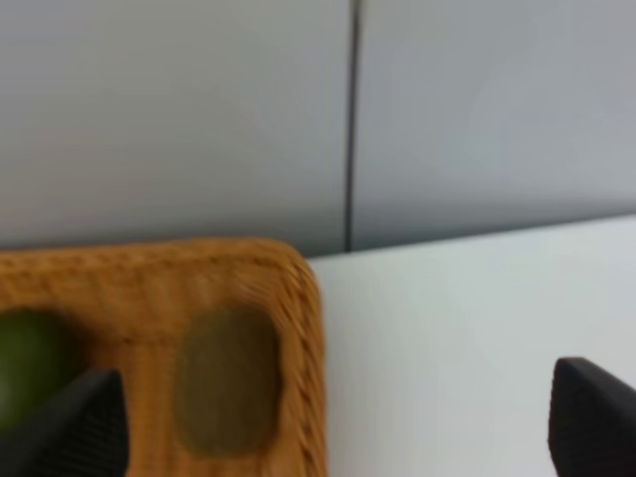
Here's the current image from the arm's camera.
[request] Find the distance between the orange basket seen at (298, 298) and the camera. In inches, please.
[reply] 12.3 inches
[request] Let me know how far beyond the surface at (339, 155) the surface at (536, 252) sits along the viewing direction. In inches, please.
[reply] 2.3 inches
[request] The surface at (531, 95) and the surface at (581, 306): which of them is farther from the lens?
[reply] the surface at (581, 306)
[request] Which is farther from the spot the photo was taken from, the surface at (417, 238) or the surface at (348, 157)?
[reply] the surface at (417, 238)
[request] Please compute the straight-line distance between the orange basket seen at (298, 298) and the surface at (339, 155). In inches, please.
[reply] 3.1 inches
[request] How far back from the lens is the surface at (236, 213) (inches)?
[reply] 14.3 inches
[request] Please determine how far apart the surface at (348, 157) and the surface at (531, 95) are. In inches, please.
[reply] 3.7 inches
[request] Straight-line distance, the surface at (236, 213) to the surface at (581, 306) (inches)?
[reply] 8.5 inches
